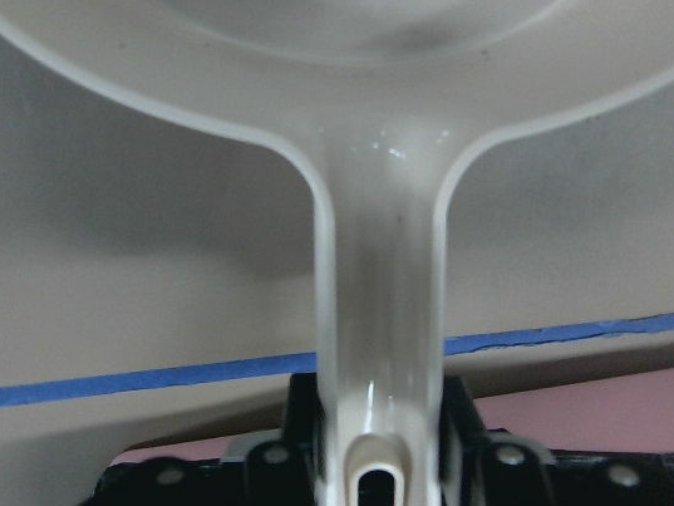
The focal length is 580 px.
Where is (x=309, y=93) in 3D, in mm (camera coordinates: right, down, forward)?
(-7, -43, 158)

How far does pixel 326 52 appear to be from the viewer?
0.177 metres

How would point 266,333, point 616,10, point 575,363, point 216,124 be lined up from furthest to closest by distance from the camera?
point 575,363, point 266,333, point 616,10, point 216,124

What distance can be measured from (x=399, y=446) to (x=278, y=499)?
58 mm

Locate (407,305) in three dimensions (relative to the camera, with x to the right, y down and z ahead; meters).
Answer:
(0.018, 0.013, 0.146)

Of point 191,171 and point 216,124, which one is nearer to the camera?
point 216,124

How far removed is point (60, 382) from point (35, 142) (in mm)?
92

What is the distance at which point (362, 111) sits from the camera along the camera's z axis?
149 mm

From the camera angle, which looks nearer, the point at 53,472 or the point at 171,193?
the point at 171,193

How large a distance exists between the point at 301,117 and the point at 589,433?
0.171m

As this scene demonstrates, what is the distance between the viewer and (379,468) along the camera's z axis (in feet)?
0.472

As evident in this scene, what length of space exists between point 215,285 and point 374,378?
86 mm

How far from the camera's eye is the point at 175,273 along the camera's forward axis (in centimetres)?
20.8

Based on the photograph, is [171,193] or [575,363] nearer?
[171,193]

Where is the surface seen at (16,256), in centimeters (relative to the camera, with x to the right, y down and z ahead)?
(-11.0, 0.1, 19.8)

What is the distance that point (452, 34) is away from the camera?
17.6cm

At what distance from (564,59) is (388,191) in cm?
5.7

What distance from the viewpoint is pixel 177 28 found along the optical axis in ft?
0.551

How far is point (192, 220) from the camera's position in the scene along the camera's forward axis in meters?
0.201

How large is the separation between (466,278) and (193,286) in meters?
0.103

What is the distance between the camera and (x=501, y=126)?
0.135 m

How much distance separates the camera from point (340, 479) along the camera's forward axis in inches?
5.60

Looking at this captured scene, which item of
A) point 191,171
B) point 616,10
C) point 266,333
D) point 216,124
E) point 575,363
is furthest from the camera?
point 575,363
